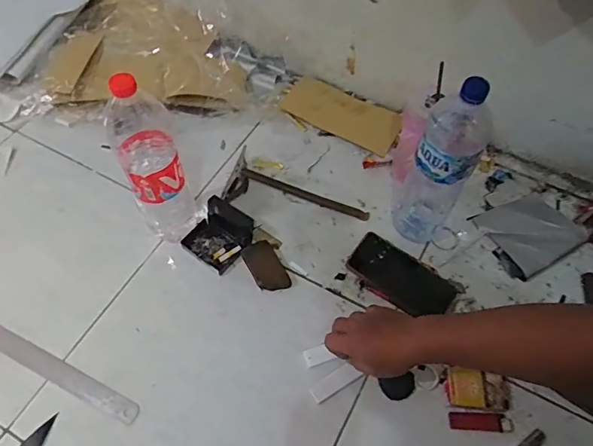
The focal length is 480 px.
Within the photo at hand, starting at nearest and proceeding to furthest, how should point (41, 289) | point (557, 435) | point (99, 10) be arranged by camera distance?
point (557, 435) → point (41, 289) → point (99, 10)

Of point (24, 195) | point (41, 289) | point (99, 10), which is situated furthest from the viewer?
point (99, 10)

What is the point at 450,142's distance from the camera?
2.035 feet

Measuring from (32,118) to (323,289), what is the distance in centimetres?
67.0

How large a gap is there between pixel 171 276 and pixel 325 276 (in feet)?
0.82

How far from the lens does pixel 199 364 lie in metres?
0.71

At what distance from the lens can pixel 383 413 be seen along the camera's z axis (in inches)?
26.49

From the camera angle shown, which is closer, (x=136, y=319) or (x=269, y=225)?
(x=136, y=319)

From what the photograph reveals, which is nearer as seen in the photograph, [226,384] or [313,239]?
[226,384]

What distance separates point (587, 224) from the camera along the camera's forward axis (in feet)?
2.83

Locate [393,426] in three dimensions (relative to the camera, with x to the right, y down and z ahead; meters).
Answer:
(0.135, 0.283, 0.667)

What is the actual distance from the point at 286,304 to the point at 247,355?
0.322 ft

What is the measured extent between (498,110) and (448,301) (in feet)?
1.48

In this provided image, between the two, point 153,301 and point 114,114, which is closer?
point 153,301

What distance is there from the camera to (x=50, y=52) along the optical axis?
963 millimetres

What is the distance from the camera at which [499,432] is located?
65.9 centimetres

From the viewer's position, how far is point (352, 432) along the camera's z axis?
65.9 centimetres

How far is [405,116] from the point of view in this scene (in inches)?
31.83

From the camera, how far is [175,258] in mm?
791

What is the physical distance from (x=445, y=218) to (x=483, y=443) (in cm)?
35.7

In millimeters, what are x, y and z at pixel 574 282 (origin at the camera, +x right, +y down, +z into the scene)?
(470, 101, 806)

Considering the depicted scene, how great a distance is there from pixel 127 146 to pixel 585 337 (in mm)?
606

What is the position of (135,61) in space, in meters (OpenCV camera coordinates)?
(-0.330, -0.331, 0.979)
